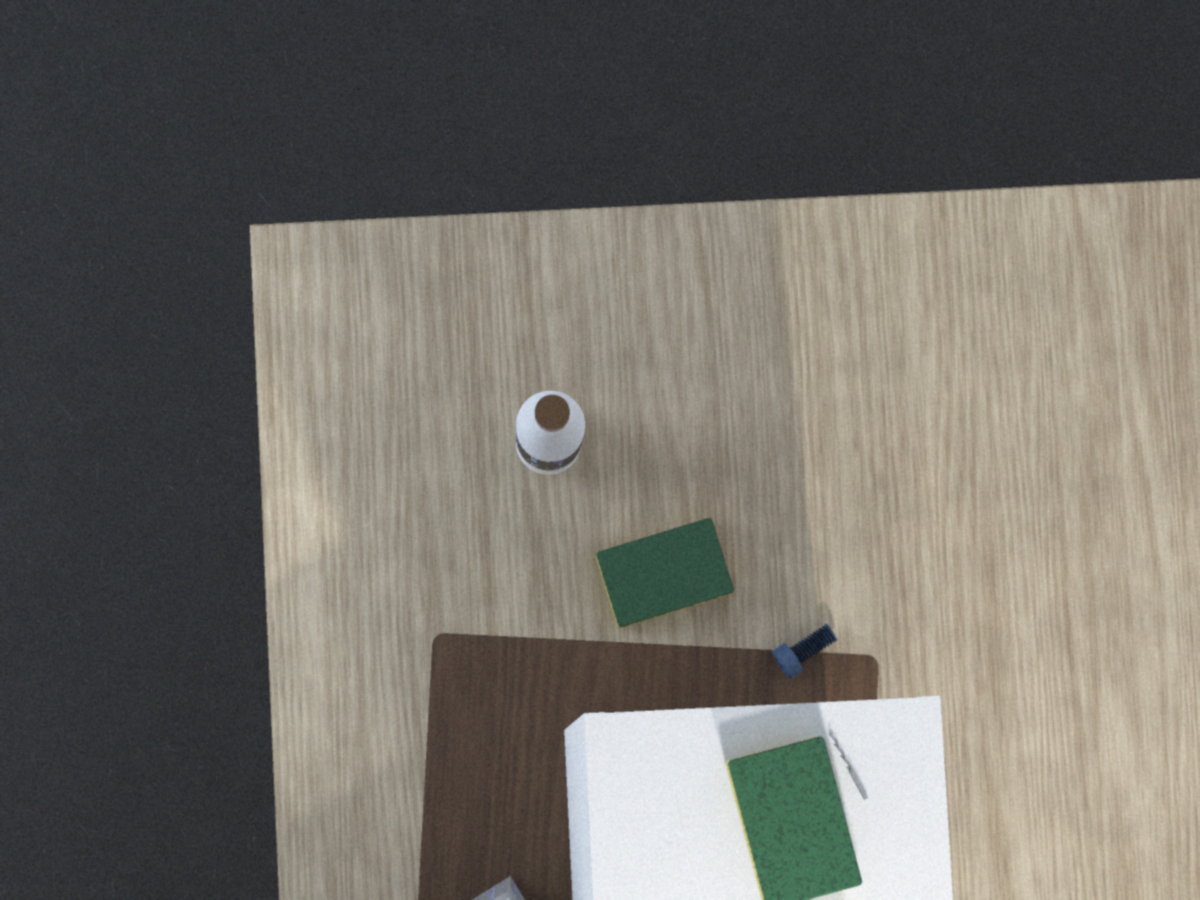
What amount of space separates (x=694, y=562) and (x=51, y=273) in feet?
4.21

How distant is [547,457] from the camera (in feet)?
8.64

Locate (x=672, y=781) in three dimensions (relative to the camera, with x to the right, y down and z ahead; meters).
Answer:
(0.049, 0.223, 2.037)

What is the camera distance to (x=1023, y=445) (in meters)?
2.79

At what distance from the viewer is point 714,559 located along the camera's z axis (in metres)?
2.74

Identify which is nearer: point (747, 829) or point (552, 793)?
point (747, 829)

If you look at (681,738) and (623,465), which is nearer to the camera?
(681,738)

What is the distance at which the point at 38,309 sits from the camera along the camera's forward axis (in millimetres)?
3718

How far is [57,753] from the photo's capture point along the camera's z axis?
3.66 metres

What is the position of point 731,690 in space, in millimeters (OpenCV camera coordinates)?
(120, 219, 2756)

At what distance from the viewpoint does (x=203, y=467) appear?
12.151 feet

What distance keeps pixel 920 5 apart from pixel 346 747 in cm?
148.0

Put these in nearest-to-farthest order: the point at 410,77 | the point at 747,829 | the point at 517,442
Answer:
the point at 747,829 → the point at 517,442 → the point at 410,77

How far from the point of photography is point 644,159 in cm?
376.1

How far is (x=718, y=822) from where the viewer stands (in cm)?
203.5

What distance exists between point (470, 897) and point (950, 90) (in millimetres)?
1465

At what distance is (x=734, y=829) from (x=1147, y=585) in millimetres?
860
